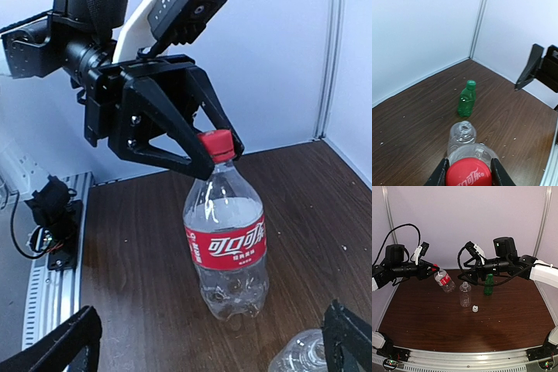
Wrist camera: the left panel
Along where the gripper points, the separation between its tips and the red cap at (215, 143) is 4 inches.
